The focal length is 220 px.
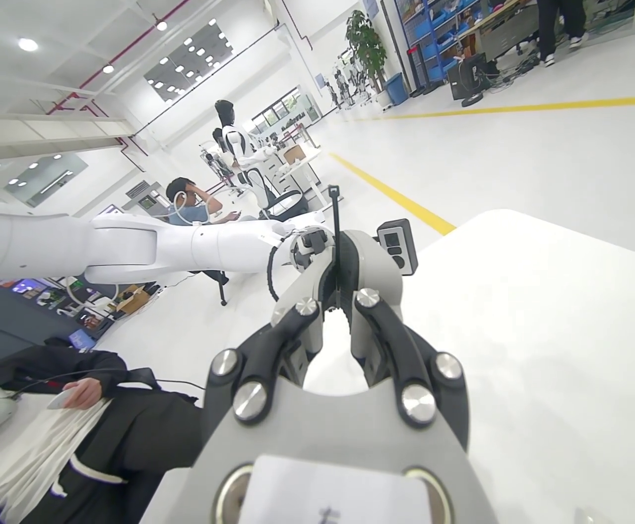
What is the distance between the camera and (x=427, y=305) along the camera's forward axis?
427 millimetres

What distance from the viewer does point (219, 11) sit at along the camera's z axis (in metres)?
4.82

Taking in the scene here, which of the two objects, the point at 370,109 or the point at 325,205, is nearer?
the point at 325,205

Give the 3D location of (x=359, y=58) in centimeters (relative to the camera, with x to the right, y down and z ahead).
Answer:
(47.0, -374.8, 444.6)

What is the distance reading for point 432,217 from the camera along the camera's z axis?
64.40 inches

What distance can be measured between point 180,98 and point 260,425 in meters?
7.25

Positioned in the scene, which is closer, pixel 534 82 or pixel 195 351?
pixel 195 351

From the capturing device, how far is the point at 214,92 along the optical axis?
17.614 feet

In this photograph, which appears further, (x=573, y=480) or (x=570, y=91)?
(x=570, y=91)

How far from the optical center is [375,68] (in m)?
4.47

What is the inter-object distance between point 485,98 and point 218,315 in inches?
159.57

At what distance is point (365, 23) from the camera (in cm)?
416.8

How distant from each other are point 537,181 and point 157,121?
730.8 cm

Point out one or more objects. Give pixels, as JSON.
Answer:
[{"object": "black zip tie", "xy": [337, 213]}]

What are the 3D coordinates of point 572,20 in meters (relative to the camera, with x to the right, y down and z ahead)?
(2.557, -2.428, 2.348)

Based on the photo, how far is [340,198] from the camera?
2.78m

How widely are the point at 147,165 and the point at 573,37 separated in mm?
8090

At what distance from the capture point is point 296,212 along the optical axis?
2.81m
